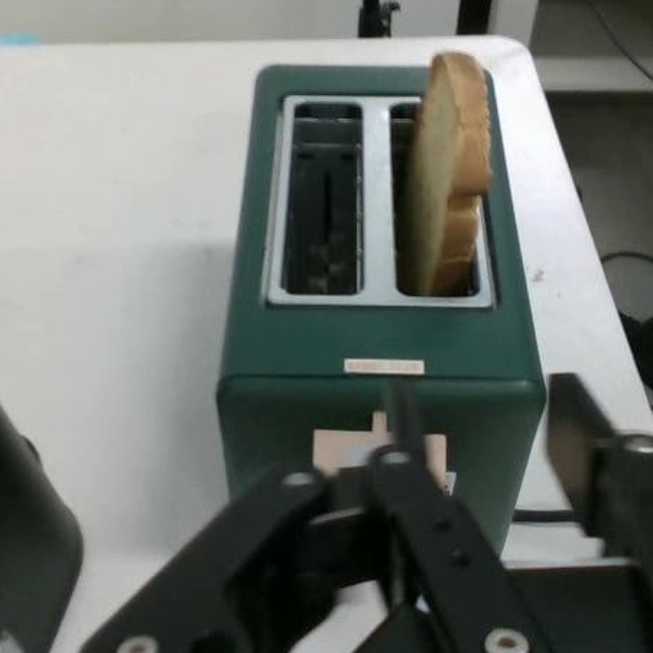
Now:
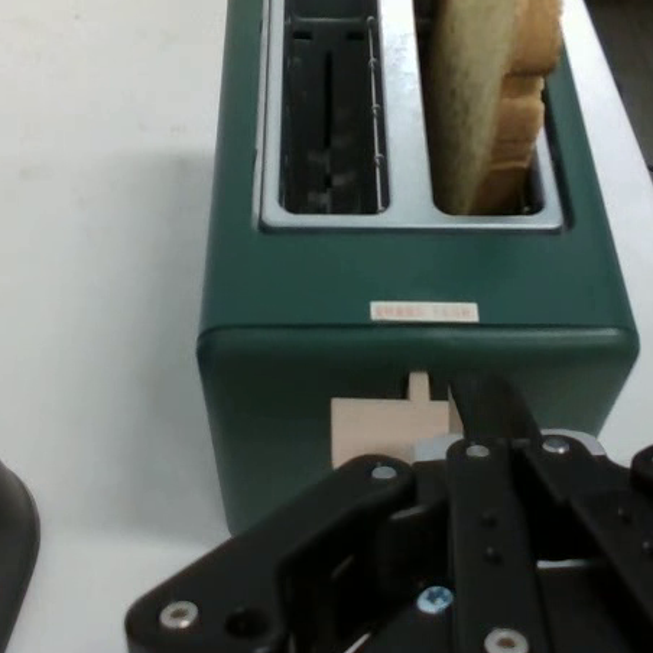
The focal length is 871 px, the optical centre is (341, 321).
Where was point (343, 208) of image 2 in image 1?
[335, 290]
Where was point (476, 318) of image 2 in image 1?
[422, 371]
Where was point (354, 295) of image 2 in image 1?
[333, 354]
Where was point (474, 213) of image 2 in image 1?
[429, 295]
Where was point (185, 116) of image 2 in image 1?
[212, 212]
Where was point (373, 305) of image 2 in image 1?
[346, 361]
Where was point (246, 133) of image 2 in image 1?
[258, 234]
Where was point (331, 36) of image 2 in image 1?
[329, 157]
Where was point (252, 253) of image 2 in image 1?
[259, 323]
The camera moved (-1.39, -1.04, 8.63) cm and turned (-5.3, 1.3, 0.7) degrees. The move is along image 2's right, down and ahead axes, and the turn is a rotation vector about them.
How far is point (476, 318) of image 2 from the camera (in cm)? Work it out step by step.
In image 1: (422, 371)
Lens distortion: small
Without the rotation = (422, 371) rotated by (5.3, -1.3, -0.7) degrees = (402, 289)
Disparity in x = 402 - 476 = -74 px
Pixels from centre = 402 - 341 = 61 px
Depth = (focal length · move right - pixels from centre · move ahead) / disparity = (871 · (-1.39) - 61 · 8.63) / (-74) = (-1210.69 - 526.43) / (-74) = -1737.12 / (-74) = 23.5 cm
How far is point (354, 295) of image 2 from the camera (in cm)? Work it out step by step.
In image 1: (333, 354)
Lens distortion: small
Without the rotation = (333, 354) rotated by (5.3, -1.3, -0.7) degrees = (313, 274)
Disparity in x = 313 - 354 = -41 px
Pixels from centre = 313 - 341 = -28 px
Depth = (focal length · move right - pixels from centre · move ahead) / disparity = (871 · (-1.39) - (-28) · 8.63) / (-41) = (-1210.69 - (-241.64)) / (-41) = -969.05 / (-41) = 23.6 cm
